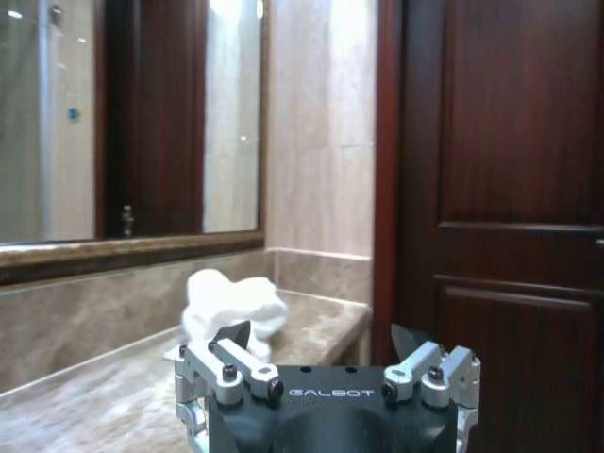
Measured from the camera, the closer of the spot at pixel (210,272) and the towel @ (231,303) is the towel @ (231,303).
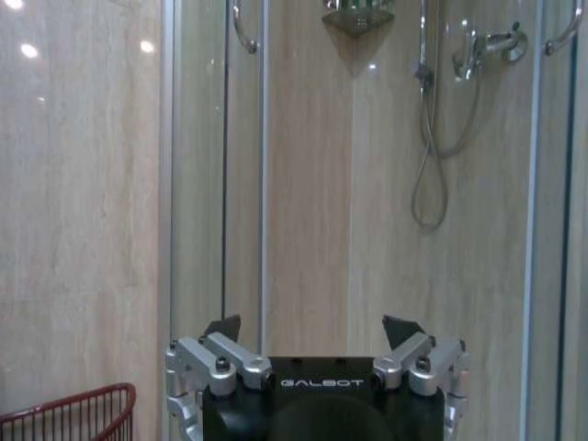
Measured from the camera, the closer of the spot at pixel (40,67) and the spot at pixel (153,325) is the spot at pixel (40,67).
